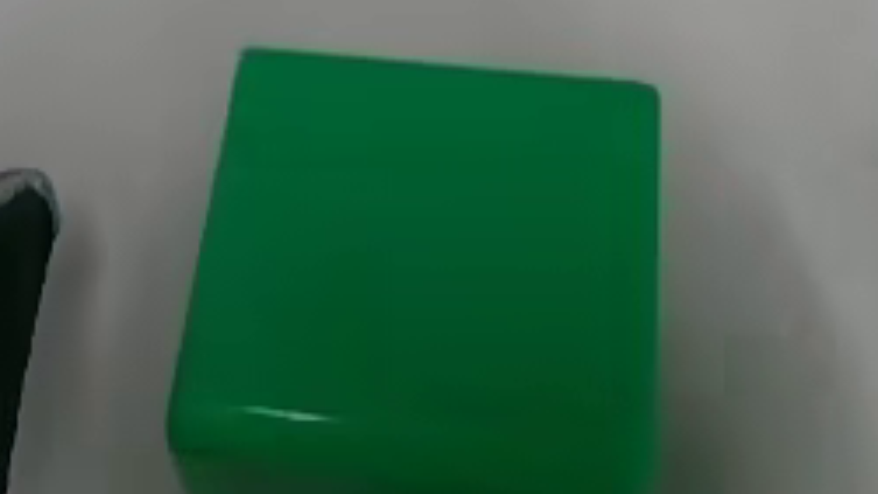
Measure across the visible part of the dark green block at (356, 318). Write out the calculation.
True size ≈ 2.8 cm
Endpoints: (190, 303), (660, 346)
Apparent size = √((660 - 190)² + (346 - 303)²) = 472 px
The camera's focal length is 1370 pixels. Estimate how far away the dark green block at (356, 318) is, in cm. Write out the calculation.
Depth = focal length · true size / apparent size = 1370 · 2.8 / 472 = 8.1 cm
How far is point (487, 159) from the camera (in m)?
0.088
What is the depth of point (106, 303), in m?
0.109
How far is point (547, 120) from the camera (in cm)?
9.0
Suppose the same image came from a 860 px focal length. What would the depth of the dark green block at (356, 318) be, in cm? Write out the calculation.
Depth = focal length · true size / apparent size = 860 · 2.8 / 472 = 5.1 cm
